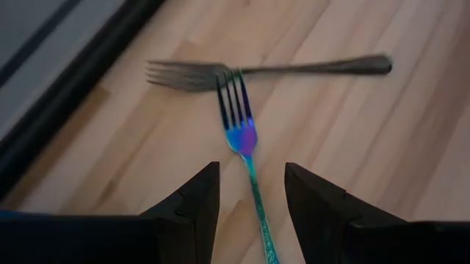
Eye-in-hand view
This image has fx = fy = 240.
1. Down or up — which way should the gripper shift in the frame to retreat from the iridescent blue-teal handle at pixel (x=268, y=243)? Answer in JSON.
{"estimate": "up"}
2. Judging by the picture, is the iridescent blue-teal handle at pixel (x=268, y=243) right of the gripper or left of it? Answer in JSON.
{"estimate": "right"}
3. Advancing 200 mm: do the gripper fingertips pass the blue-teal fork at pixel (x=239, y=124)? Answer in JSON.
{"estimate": true}
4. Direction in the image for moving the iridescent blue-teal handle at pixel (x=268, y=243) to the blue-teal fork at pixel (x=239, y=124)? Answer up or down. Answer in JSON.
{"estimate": "up"}
